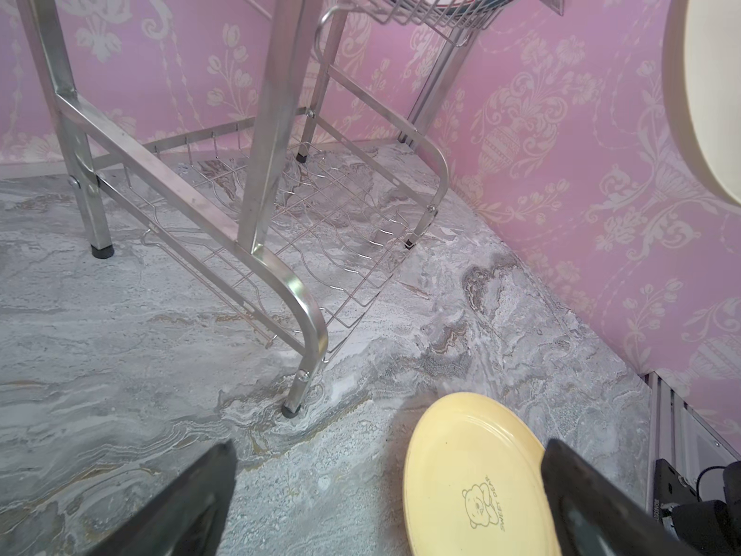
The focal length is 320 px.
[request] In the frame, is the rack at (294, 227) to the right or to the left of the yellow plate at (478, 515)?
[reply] left
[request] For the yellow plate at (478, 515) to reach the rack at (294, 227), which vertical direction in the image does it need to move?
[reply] up
